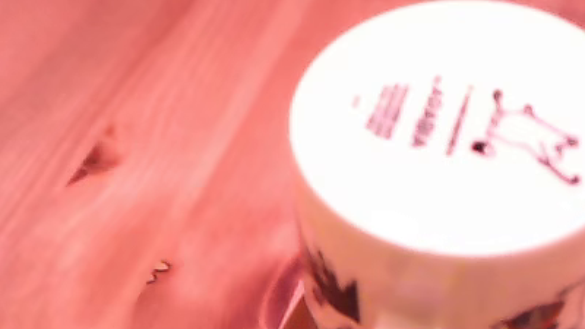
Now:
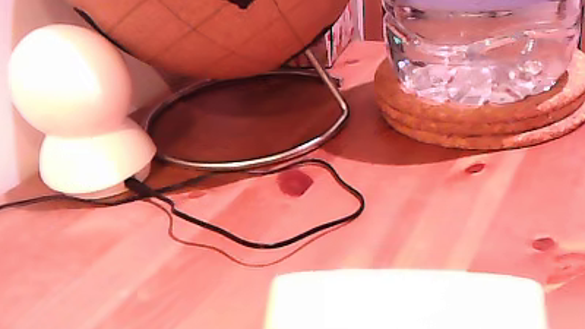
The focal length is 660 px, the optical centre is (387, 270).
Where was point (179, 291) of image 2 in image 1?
out of view
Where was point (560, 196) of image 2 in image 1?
out of view
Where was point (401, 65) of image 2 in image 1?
out of view
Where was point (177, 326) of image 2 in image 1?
out of view
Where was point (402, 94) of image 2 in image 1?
out of view
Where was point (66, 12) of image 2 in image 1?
out of view
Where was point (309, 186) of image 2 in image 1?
out of view
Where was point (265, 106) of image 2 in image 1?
out of view
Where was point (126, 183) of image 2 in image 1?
out of view
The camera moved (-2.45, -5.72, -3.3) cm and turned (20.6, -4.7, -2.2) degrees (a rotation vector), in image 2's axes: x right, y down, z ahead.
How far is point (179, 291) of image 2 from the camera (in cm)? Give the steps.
Match in image 1: out of view, so can't triangulate
Depth ≈ 41.1 cm
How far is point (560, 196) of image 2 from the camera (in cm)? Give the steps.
Match in image 1: out of view, so can't triangulate
Depth ≈ 46.6 cm
